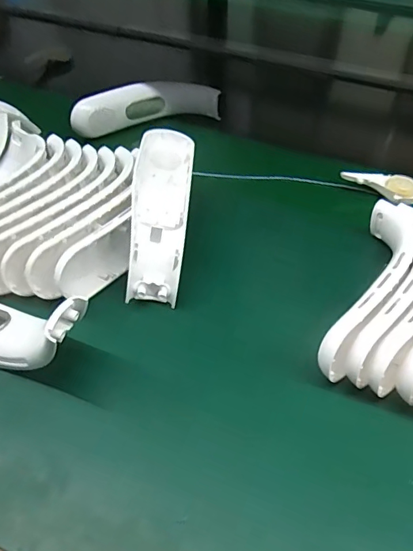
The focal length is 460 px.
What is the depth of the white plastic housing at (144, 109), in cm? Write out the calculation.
Edges: (70, 117), (219, 95)
Physical span: about 20.5 cm
Span in pixels = sqrt((219 - 70)^2 + (117 - 95)^2) = 151 px
Distance from the camera = focal length * physical span / span in pixels = 460 * 20.5 / 151 = 62.5 cm
